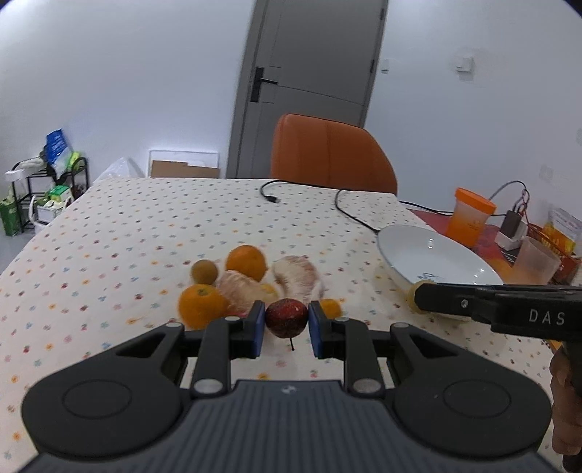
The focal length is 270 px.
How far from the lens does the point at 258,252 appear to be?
267mm

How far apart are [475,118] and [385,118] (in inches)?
28.45

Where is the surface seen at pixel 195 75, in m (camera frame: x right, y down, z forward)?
(-0.570, -1.017, 1.353)

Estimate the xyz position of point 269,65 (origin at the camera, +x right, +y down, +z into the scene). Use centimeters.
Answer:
(-11.9, -109.7, 141.5)

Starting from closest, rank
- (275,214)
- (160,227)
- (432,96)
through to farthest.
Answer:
(160,227)
(275,214)
(432,96)

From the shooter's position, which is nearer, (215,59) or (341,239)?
(341,239)

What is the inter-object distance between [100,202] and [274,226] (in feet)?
0.982

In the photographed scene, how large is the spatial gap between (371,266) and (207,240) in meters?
0.216

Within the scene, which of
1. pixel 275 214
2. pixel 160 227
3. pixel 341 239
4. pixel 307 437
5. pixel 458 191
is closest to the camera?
pixel 307 437

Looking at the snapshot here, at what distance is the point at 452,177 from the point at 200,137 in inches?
56.86

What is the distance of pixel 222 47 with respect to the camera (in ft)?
4.249

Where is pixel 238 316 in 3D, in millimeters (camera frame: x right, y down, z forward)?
(-40, 58, 207)

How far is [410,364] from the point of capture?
0.067 meters

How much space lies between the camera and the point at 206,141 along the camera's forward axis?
1583 mm

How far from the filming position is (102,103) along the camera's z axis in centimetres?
125.6

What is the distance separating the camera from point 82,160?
4.401 feet

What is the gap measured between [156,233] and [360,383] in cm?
32.6

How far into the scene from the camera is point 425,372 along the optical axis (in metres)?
0.060

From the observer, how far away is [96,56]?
1073 millimetres

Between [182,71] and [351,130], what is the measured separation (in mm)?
1206

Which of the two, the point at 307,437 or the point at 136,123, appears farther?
the point at 136,123

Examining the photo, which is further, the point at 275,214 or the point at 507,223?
the point at 507,223

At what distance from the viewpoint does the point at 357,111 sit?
5.522ft
